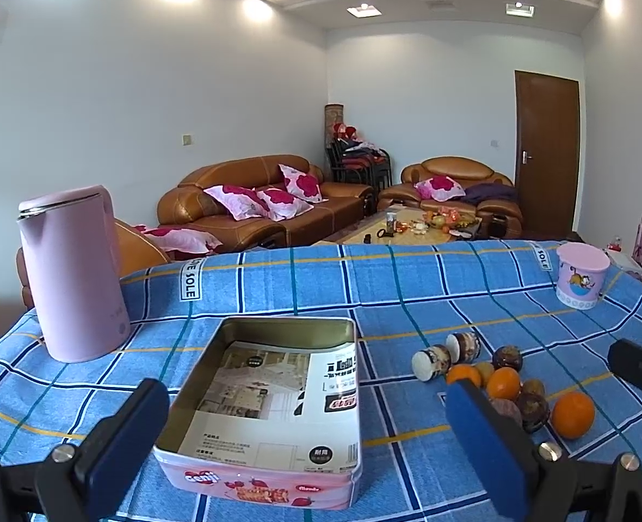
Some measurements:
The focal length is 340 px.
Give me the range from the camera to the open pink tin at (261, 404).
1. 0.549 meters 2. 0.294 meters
2
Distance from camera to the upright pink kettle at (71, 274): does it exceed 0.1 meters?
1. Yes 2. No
1
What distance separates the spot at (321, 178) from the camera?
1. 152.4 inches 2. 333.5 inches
1
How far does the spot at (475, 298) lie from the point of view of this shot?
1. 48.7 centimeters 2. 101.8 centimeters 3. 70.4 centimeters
1
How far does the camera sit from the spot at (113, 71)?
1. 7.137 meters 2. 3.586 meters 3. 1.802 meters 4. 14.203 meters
3
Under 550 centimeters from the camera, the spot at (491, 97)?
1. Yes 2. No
1
